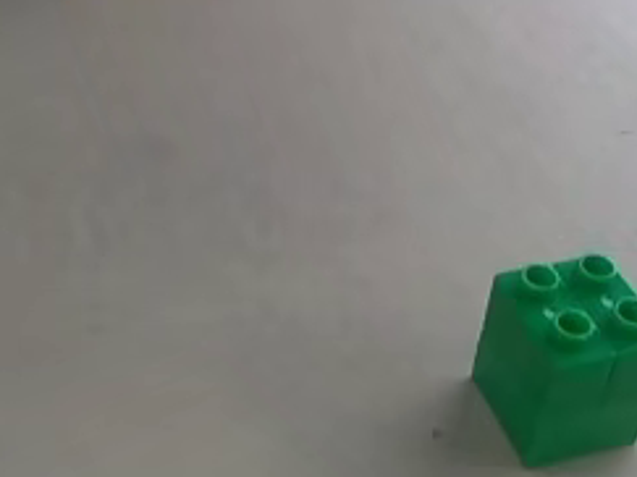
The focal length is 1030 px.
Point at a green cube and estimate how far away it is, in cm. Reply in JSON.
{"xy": [570, 355], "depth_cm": 22.3}
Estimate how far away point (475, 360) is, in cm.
25.9
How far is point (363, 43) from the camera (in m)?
0.385
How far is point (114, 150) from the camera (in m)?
0.336
